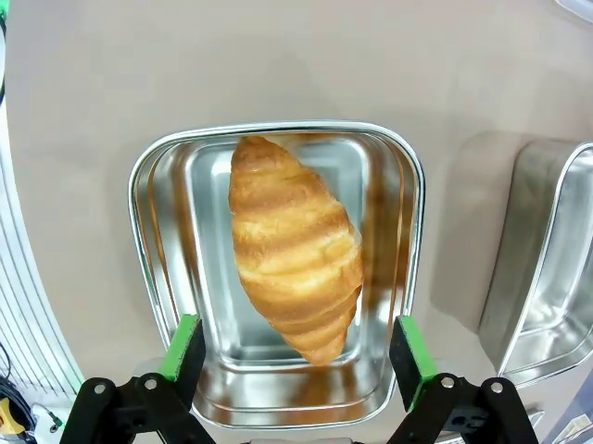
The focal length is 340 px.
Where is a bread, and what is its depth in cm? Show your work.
Location: (295, 251)
Edge pixels: (236, 255), (359, 244)
Span in pixels = sqrt((359 - 236)^2 + (255 - 244)^2) = 123 px
Real span ≈ 6.1 cm
Depth = focal length * real span / span in pixels = 340 * 6.1 / 123 = 16.9 cm
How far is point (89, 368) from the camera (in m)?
0.245
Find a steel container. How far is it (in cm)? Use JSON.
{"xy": [149, 213], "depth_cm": 14.7}
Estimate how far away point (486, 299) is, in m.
0.227
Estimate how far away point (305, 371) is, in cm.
23.0
